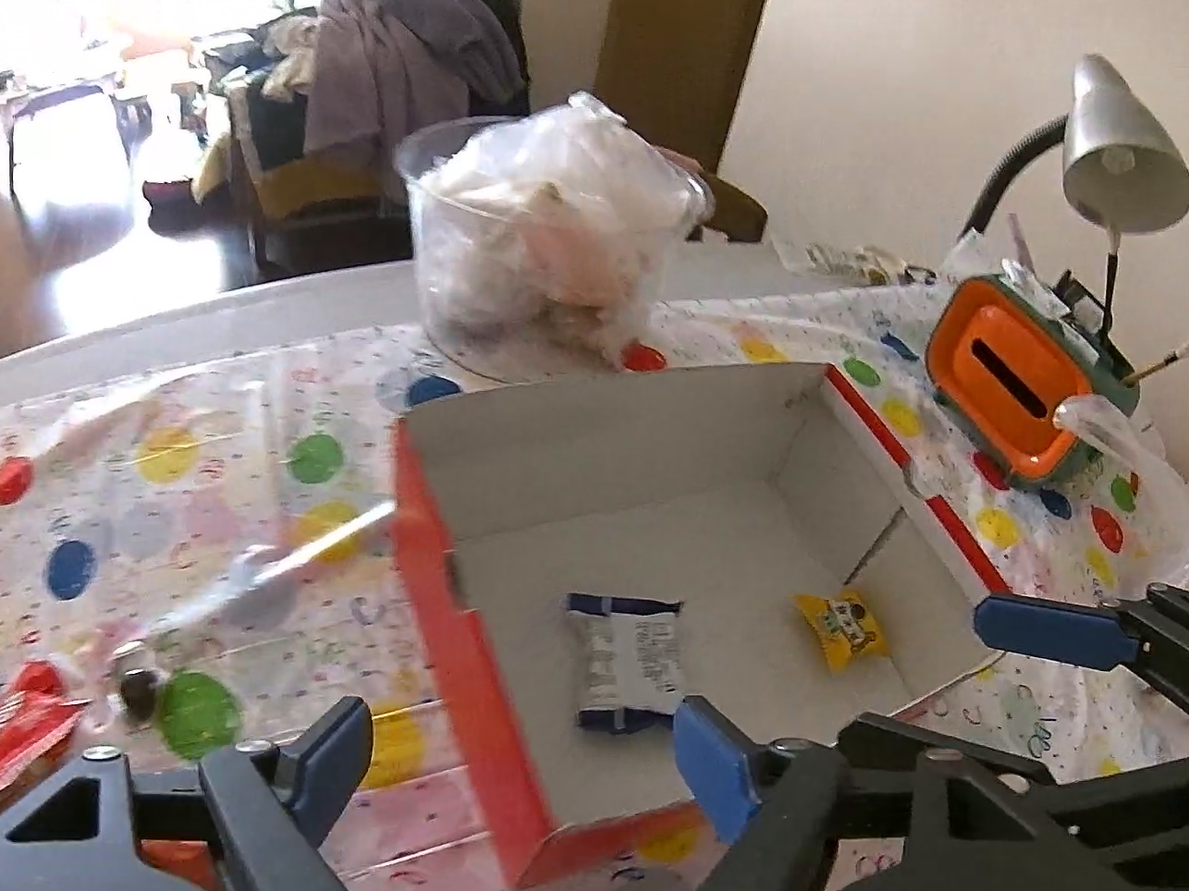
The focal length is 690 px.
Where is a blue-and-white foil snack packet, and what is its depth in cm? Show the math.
Position in the image: (630, 660)
Endpoints: (580, 664), (680, 660)
Apparent size = sqrt((680 - 580)**2 + (664 - 660)**2) = 100 px
Real size ~ 5.4 cm
Depth = focal length * real size / apparent size = 690 * 5.4 / 100 = 37.3 cm
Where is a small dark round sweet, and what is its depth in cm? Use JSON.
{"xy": [140, 688], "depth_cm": 31.9}
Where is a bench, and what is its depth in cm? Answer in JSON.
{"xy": [98, 519], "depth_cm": 38.9}
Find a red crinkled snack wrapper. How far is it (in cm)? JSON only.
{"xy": [1, 752], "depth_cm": 22.9}
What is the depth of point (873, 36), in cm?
76.2
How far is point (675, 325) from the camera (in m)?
0.594
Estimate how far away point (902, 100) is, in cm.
77.7
